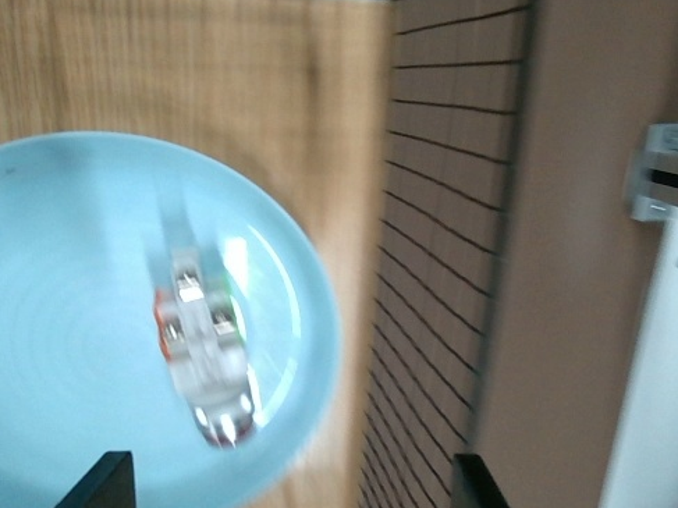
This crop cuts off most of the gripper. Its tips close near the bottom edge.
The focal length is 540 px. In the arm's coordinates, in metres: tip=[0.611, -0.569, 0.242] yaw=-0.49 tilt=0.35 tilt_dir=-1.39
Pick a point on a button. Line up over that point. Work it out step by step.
Button: at (206, 344)
Going straight down, the gripper lands at: (264, 366)
Error right in the image ≈ -0.022 m
Error up in the image ≈ 0.016 m
Image right, in the arm's axes = (cos(yaw), sin(yaw)) = (cos(-0.49), sin(-0.49)) = (0.882, -0.471)
Image up, in the arm's axes = (-sin(yaw), cos(yaw)) = (0.471, 0.882)
Move = error right × image right + error up × image up = -0.022 × (0.882, -0.471) + 0.016 × (0.471, 0.882) = (-0.012, 0.024) m
Target = tip + move = (0.611, -0.569) + (-0.012, 0.024) = (0.599, -0.545) m
Length of the move = √((-0.012)² + 0.024²) = 0.027 m
Lined up before the move (within 0.02 m)? 0.027 ≥ 0.02, so no
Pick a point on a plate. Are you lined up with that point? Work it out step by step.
Plate: at (3, 358)
Going straight down, the gripper lands at: (264, 366)
Error right in the image ≈ -0.103 m
Error up in the image ≈ 0.014 m
Image right, in the arm's axes = (cos(yaw), sin(yaw)) = (cos(-0.49), sin(-0.49)) = (0.882, -0.471)
Image up, in the arm's axes = (-sin(yaw), cos(yaw)) = (0.471, 0.882)
Move = error right × image right + error up × image up = -0.103 × (0.882, -0.471) + 0.014 × (0.471, 0.882) = (-0.084, 0.061) m
Target = tip + move = (0.611, -0.569) + (-0.084, 0.061) = (0.527, -0.508) m
Length of the move = √((-0.084)² + 0.061²) = 0.104 m
Lined up (within 0.02 m)? 0.104 ≥ 0.02, so no
